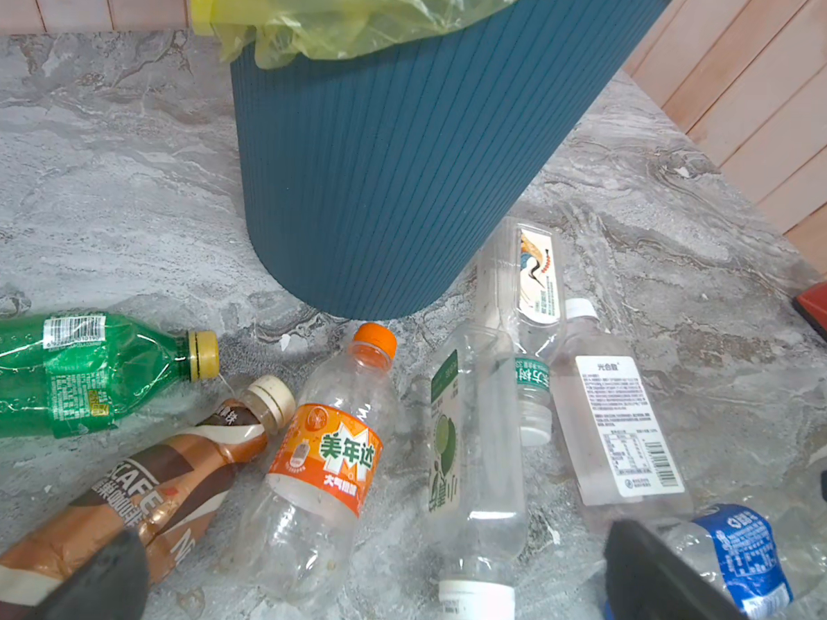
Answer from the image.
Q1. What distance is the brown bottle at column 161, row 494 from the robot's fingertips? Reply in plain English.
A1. Right now, the brown bottle at column 161, row 494 is 17.4 centimeters from the gripper tips.

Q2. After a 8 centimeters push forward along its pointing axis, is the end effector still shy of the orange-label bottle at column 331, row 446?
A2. Yes

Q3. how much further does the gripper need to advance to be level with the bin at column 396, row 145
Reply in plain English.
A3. Depth-wise, along the approach, the bin at column 396, row 145 lies in front of the fingers by 16.4 centimeters.

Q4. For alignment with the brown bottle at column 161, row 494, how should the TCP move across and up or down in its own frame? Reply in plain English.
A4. Aligning the claw with the brown bottle at column 161, row 494 in the gripper frame takes 10.2 centimeters to the left and 9.9 centimeters down.

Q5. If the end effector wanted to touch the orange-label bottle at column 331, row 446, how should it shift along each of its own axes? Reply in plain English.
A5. In the end effector's own frame, reaching the orange-label bottle at column 331, row 446 takes a move of 2.2 centimeters to the left, 9.9 centimeters down and 12.9 centimeters forward.

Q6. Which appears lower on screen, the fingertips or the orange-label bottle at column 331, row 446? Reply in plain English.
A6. In the 2D image, the fingertips appear lower than the orange-label bottle at column 331, row 446.

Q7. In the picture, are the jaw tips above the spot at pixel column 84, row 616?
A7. Yes.

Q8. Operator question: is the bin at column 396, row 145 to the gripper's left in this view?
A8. No

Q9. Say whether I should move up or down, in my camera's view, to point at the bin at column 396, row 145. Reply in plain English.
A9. To face the bin at column 396, row 145 head-on, the arm should shift in its camera frame up.

